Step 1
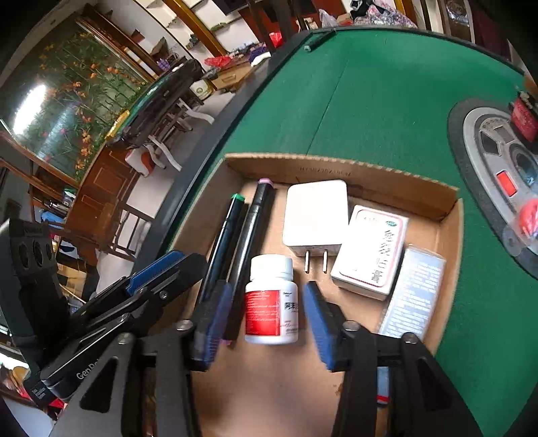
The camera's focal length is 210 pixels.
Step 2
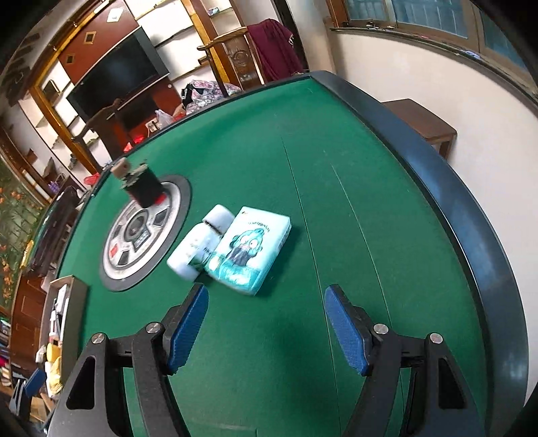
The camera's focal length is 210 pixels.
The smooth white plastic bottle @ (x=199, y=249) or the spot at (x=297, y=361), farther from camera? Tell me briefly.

Probably the smooth white plastic bottle @ (x=199, y=249).

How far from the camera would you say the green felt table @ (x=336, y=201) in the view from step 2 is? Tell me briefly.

Depth: 8 inches.

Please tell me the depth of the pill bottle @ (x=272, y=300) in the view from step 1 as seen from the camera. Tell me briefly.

About 4 inches from the camera.

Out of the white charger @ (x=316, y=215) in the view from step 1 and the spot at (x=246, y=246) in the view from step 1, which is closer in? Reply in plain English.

The white charger @ (x=316, y=215) in the view from step 1, it seems.

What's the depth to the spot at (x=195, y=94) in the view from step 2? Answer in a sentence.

The spot at (x=195, y=94) in the view from step 2 sits about 55 inches away.

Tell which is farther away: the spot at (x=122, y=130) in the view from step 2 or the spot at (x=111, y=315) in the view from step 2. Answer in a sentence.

The spot at (x=122, y=130) in the view from step 2 is the more distant one.

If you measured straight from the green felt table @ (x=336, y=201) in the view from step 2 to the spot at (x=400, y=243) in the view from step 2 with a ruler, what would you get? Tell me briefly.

Close to 3 inches.

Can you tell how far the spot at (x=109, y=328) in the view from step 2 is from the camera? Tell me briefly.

Roughly 8 inches from the viewpoint.

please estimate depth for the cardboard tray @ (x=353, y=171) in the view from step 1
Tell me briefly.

Estimated at 5 inches.

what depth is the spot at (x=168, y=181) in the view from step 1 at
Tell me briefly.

About 72 inches.

